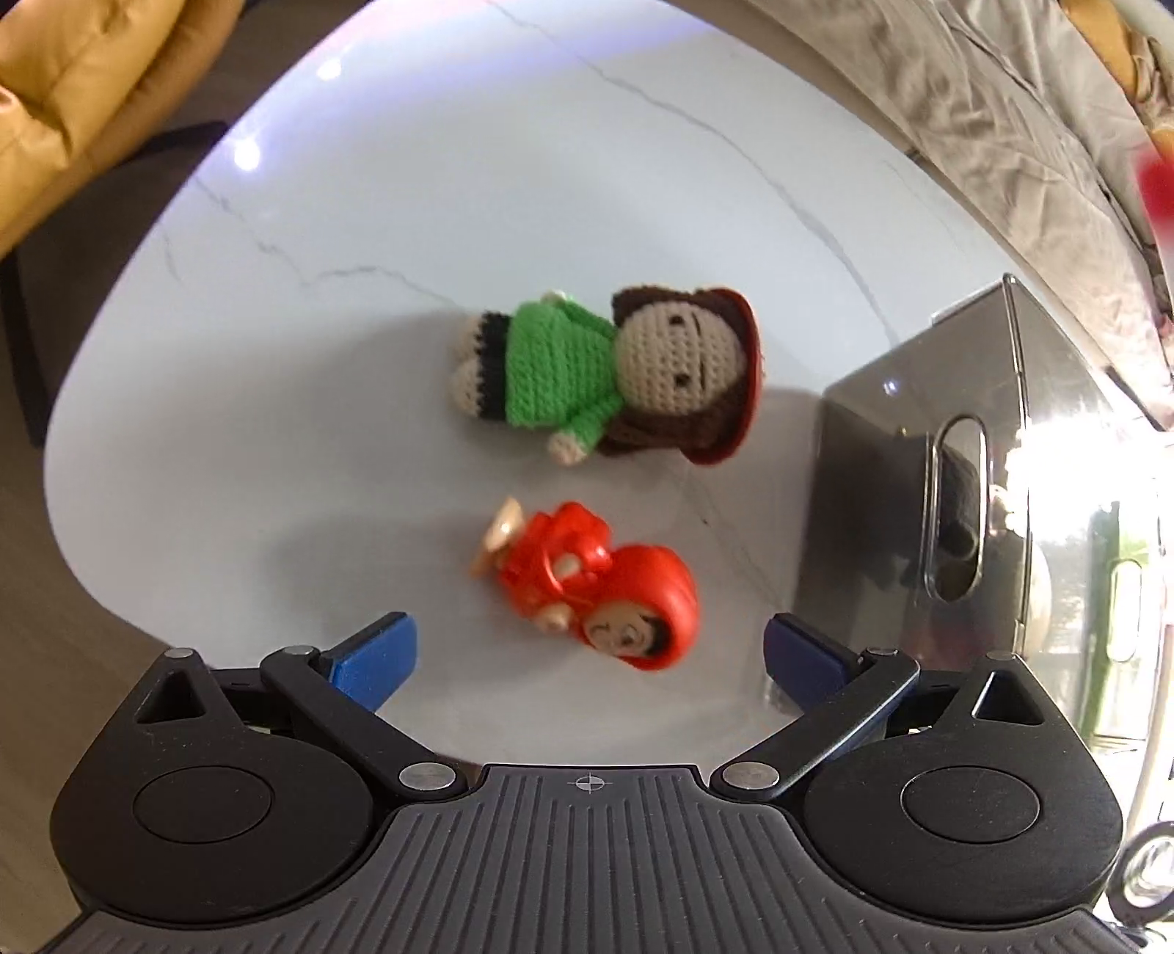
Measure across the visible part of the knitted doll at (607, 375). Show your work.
Physical size ≈ 12.2 cm
Edges: (451, 377), (761, 374)
Size in pixels = sqrt((761 - 451)^2 + (377 - 374)^2) = 310 px
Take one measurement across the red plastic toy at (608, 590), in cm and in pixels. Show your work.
Physical size ≈ 8.7 cm
Edges: (489, 530), (696, 635)
Size in pixels = sqrt((696 - 489)^2 + (635 - 530)^2) = 232 px
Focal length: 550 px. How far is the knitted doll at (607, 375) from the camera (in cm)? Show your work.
Depth = focal length * physical size / size in pixels = 550 * 12.2 / 310 = 21.6 cm
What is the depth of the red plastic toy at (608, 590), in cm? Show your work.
Depth = focal length * physical size / size in pixels = 550 * 8.7 / 232 = 20.6 cm
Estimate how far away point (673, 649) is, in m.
0.200
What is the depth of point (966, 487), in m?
0.176
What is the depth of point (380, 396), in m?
0.225
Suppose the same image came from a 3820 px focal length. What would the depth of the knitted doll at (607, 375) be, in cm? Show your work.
Depth = focal length * physical size / size in pixels = 3820 * 12.2 / 310 = 150.3 cm
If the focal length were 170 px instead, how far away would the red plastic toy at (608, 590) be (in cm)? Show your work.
Depth = focal length * physical size / size in pixels = 170 * 8.7 / 232 = 6.4 cm
